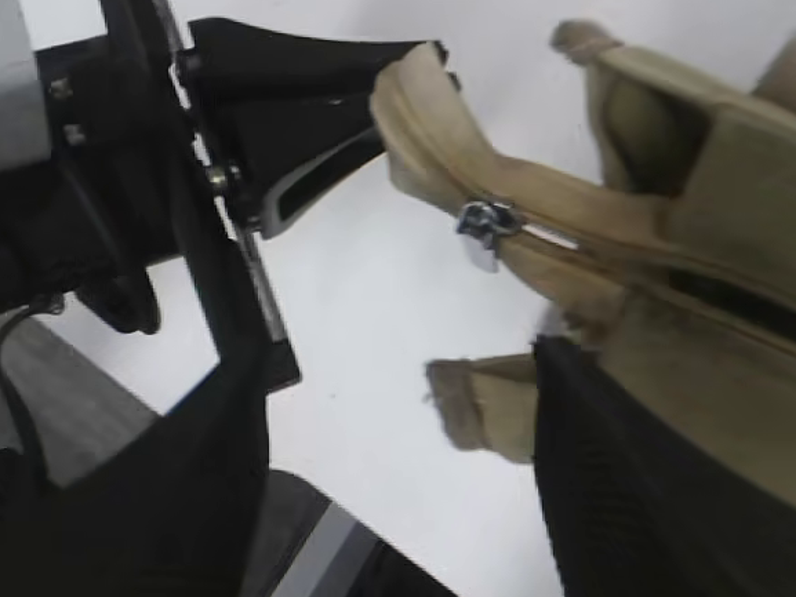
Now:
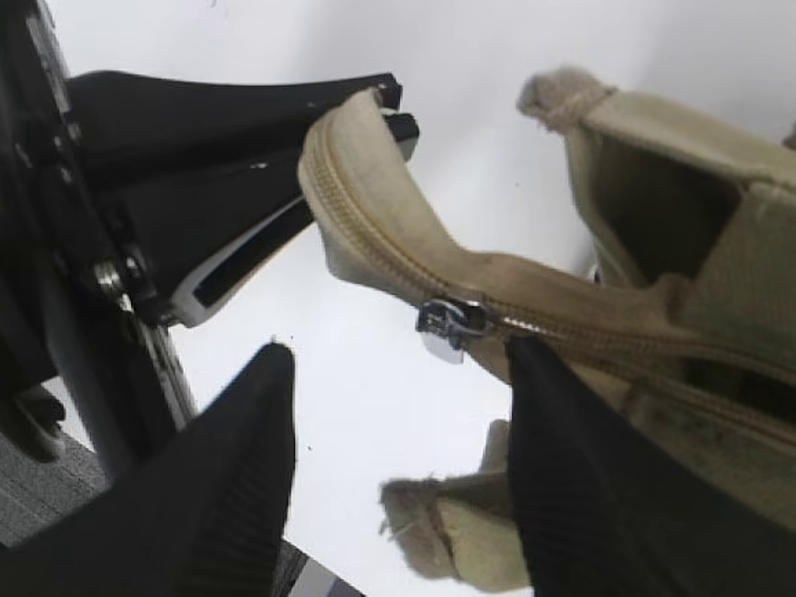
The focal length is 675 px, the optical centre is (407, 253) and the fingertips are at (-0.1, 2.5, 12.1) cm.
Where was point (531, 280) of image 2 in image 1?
[553, 187]
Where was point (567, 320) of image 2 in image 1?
[578, 228]
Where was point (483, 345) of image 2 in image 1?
[511, 252]
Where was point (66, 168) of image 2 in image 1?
[184, 89]
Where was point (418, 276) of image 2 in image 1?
[462, 183]
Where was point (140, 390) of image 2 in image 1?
[234, 277]
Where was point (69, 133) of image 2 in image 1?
[187, 63]
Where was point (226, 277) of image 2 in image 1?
[302, 194]
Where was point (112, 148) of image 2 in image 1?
[227, 76]
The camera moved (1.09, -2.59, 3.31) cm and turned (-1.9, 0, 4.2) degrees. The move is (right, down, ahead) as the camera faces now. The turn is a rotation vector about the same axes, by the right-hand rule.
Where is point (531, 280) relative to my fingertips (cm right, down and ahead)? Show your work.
In image 1: (553, 187)
Lens distortion: small
Without the rotation = (553, 187) rotated by (1.9, 0, -4.2) degrees = (548, 154)
Disparity in y = 154 - 280 = -126 px
Pixels from centre = 154 - 253 = -99 px
Depth = (focal length · move down - pixels from centre · move ahead) / disparity = (675 · (-2.59) - (-99) · 3.31) / (-126) = (-1748.25 - (-327.69)) / (-126) = -1420.56 / (-126) = 11.3 cm
Right of the camera = (x - centre x) · depth / focal length = (531 - 407) · 11.3 / 675 = 2.1 cm
Down from the camera = (y - centre y) · depth / focal length = (280 - 253) · 11.3 / 675 = 0.5 cm
Offset = (right, down, depth) - fingertips = (2.1, 0.5, 11.3) - (-0.1, 2.5, 12.1) = (2.2, -2.0, -0.8) cm
Would closing now pinch that exact spot? no
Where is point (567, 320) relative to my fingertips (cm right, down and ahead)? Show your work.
In image 1: (578, 228)
Lens distortion: small
Without the rotation = (578, 228) rotated by (1.9, 0, -4.2) degrees = (575, 193)
Disparity in y = 193 - 320 = -127 px
Pixels from centre = 193 - 253 = -60 px
Depth = (focal length · move down - pixels from centre · move ahead) / disparity = (675 · (-2.59) - (-60) · 3.31) / (-127) = (-1748.25 - (-198.6)) / (-127) = -1549.65 / (-127) = 12.2 cm
Right of the camera = (x - centre x) · depth / focal length = (567 - 407) · 12.2 / 675 = 2.9 cm
Down from the camera = (y - centre y) · depth / focal length = (320 - 253) · 12.2 / 675 = 1.2 cm
Offset = (right, down, depth) - fingertips = (2.9, 1.2, 12.2) - (-0.1, 2.5, 12.1) = (3.0, -1.3, 0.1) cm
Would closing now pinch that exact spot? maybe
